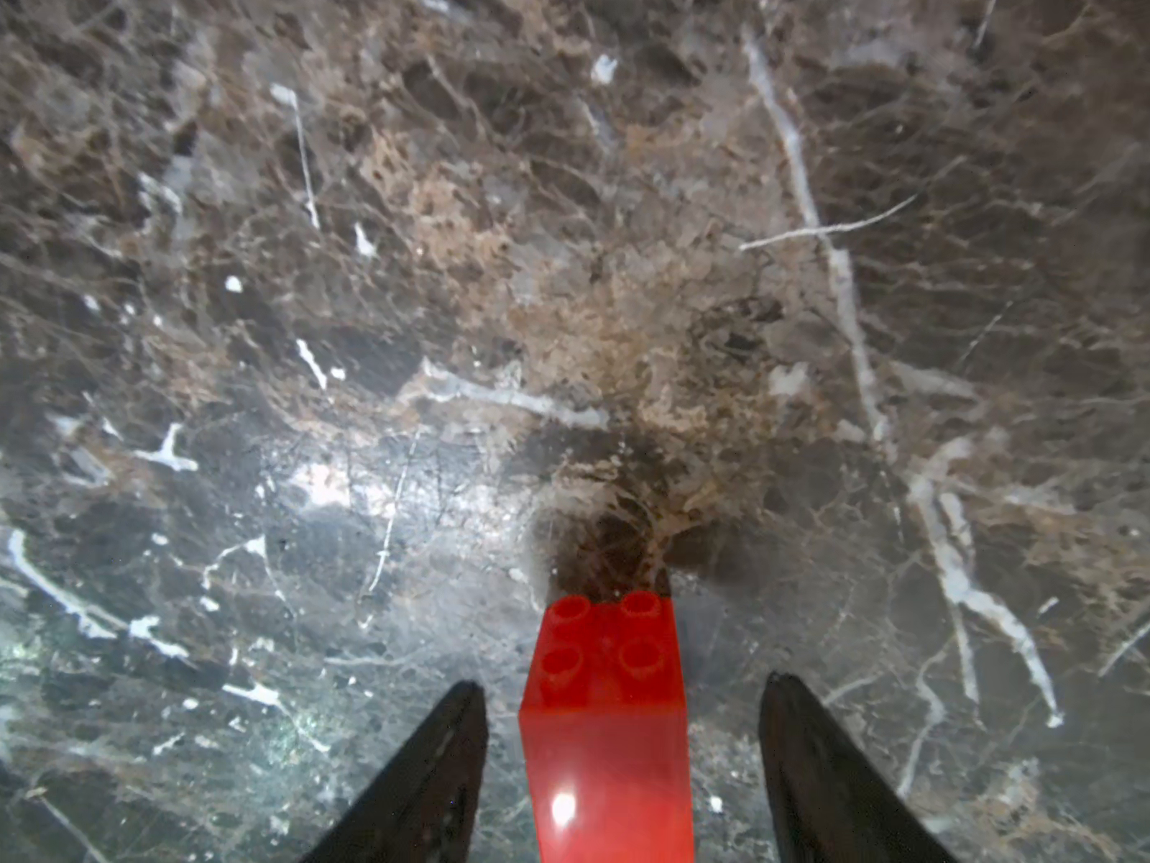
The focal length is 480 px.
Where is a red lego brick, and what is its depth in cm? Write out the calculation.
Pixel: (601, 714)
Edges: (521, 735), (686, 726)
Apparent span = sqrt((686 - 521)**2 + (735 - 726)**2) = 165 px
Physical span ~ 3.1 cm
Depth = focal length * physical span / apparent span = 480 * 3.1 / 165 = 9.0 cm
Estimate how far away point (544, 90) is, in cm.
9.3
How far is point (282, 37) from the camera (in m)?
0.091
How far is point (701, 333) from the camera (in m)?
0.104
